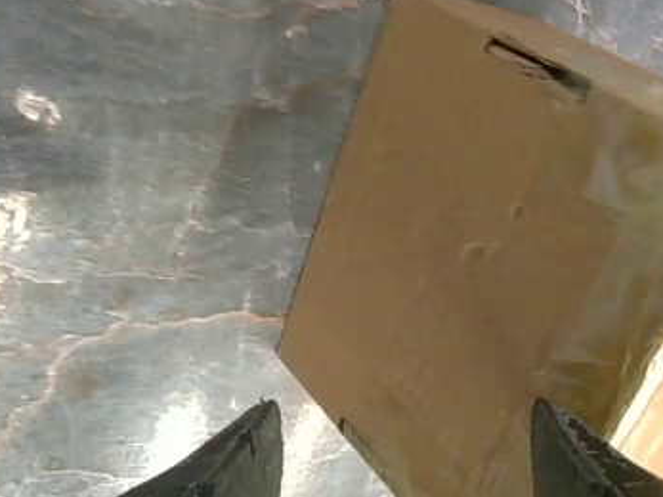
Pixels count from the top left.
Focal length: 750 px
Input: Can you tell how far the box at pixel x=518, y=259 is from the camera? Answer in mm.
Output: The depth is 150 millimeters.
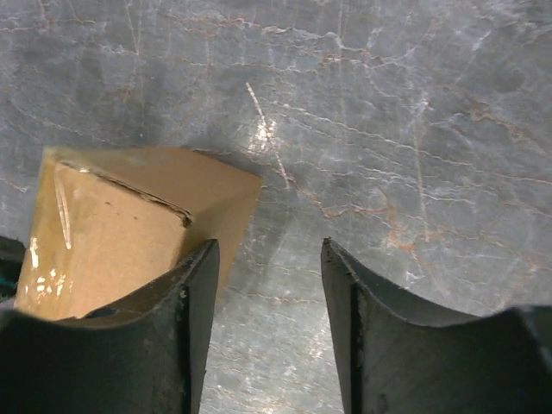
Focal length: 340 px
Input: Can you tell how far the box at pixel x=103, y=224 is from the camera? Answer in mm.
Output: The depth is 122 millimeters.
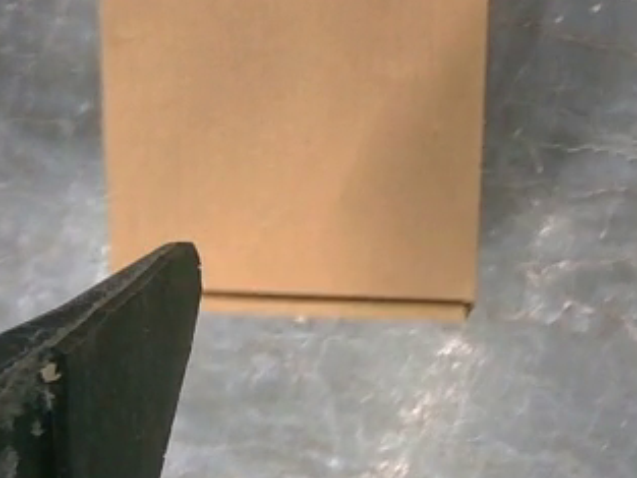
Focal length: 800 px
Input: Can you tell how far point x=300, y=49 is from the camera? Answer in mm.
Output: The depth is 208 millimeters.
